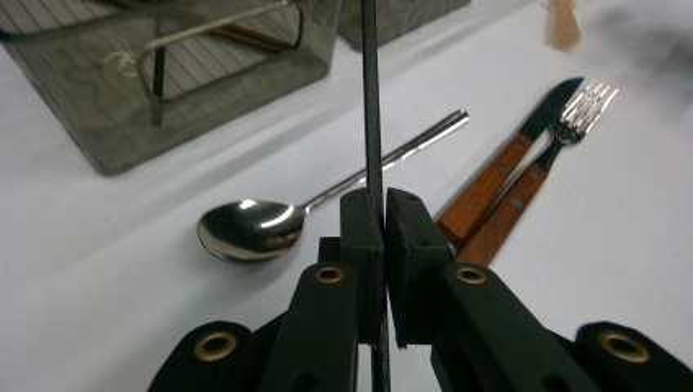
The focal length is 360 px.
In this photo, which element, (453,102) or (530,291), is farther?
(453,102)

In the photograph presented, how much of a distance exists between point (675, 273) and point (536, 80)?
0.527 feet

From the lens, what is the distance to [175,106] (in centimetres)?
16.6

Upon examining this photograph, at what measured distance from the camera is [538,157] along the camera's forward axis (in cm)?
22.5

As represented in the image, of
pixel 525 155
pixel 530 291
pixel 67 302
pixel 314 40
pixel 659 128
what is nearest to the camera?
pixel 67 302

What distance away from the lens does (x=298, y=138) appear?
0.677 ft

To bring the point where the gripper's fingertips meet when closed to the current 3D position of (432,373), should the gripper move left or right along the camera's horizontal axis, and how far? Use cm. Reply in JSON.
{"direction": "right", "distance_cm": 2.7}

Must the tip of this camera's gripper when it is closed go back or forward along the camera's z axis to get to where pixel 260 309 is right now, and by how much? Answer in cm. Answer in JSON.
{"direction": "forward", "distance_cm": 3.9}

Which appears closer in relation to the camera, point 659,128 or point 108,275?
point 108,275

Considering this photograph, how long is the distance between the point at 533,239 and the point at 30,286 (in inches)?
9.41

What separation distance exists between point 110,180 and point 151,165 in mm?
19

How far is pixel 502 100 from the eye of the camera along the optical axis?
258mm

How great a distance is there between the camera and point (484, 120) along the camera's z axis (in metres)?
0.243

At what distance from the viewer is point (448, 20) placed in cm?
30.2

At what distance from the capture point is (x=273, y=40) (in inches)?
9.36

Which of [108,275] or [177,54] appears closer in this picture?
[108,275]

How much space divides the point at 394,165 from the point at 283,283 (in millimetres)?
94

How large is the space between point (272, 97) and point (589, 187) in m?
0.208

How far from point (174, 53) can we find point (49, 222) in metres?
0.123

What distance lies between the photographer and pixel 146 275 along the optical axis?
0.499ft

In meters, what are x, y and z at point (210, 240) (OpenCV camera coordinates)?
(-0.055, 0.018, 0.143)

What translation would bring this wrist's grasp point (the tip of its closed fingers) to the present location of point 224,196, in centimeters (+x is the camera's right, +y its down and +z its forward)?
(-7.1, -0.7, 6.5)

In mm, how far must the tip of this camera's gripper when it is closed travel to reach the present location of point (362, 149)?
103

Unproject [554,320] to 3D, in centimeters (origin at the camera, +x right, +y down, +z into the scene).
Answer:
(10.3, 6.2, 17.4)

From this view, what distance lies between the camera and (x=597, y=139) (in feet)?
0.832

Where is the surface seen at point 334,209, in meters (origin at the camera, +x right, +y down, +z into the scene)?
(-0.006, 0.007, 0.185)

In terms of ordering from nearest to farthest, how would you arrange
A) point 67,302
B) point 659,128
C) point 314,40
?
point 67,302 → point 314,40 → point 659,128
